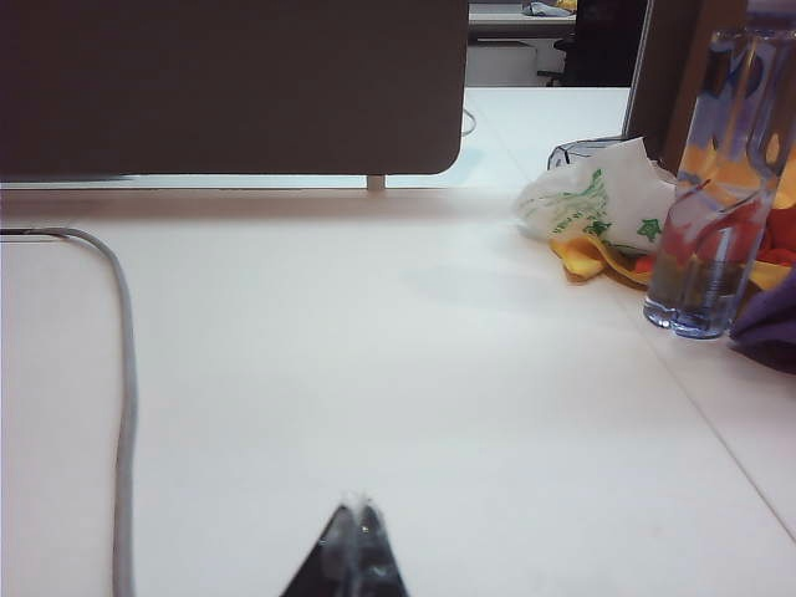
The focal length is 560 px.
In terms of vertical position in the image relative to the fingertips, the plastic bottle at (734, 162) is further up.
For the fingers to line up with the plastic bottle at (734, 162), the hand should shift 21.3 centimeters right.
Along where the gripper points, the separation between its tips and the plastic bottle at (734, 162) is 27.0 centimeters.
